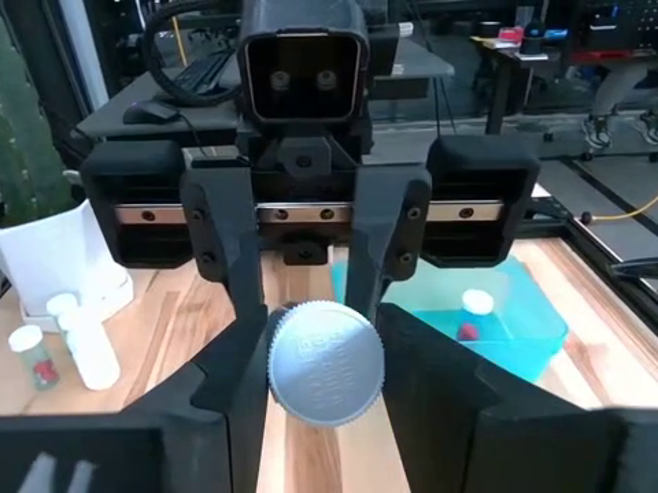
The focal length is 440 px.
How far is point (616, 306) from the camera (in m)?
0.46
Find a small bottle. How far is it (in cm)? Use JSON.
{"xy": [479, 304], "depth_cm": 40.3}
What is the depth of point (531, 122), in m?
3.13
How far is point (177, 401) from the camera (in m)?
0.06
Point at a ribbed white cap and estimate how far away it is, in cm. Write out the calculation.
Position in the image: (325, 362)
Endpoints: (326, 301), (326, 426)
Size in pixels = 426 - 301 = 125 px
Real size ≈ 2.5 cm
Depth = focal length * real size / size in pixels = 440 * 2.5 / 125 = 8.8 cm
